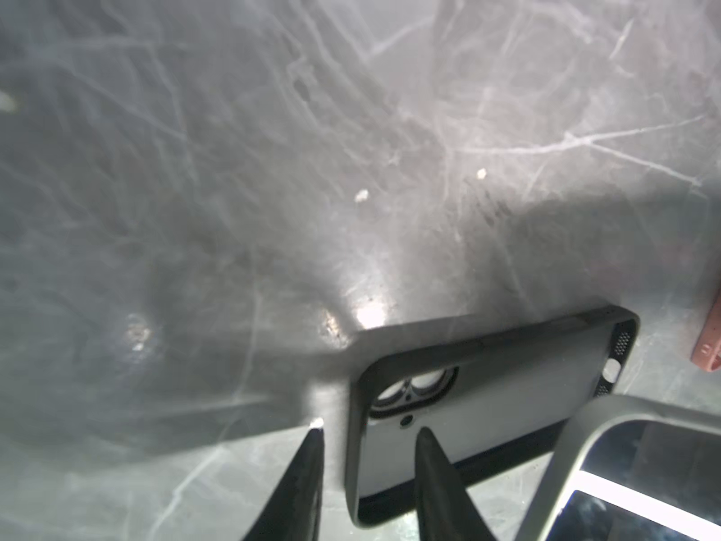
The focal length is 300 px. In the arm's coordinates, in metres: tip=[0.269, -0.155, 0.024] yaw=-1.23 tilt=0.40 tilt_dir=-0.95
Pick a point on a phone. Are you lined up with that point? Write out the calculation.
Phone: at (495, 389)
Where the gripper would land: (356, 419)
Error right in the image ≈ 0.067 m
Error up in the image ≈ -0.013 m, ignoring height (the point only appears above the landing spot because of the viewpoint)
Image right, in the arm's axes = (cos(yaw), sin(yaw)) = (cos(-1.23), sin(-1.23)) = (0.334, -0.942)
Image up, in the arm's axes = (-sin(yaw), cos(yaw)) = (0.942, 0.334)
Move = error right * image right + error up * image up = 0.067 * (0.334, -0.942) + (-0.013) * (0.942, 0.334) = (0.010, -0.067) m
New position = tip + move = (0.269, -0.155) + (0.010, -0.067) = (0.279, -0.222) m
Distance to move = sqrt(0.010^2 + (-0.067)^2) = 0.068 m
Lined up (within 0.02 m)? 0.068 >= 0.02, so no
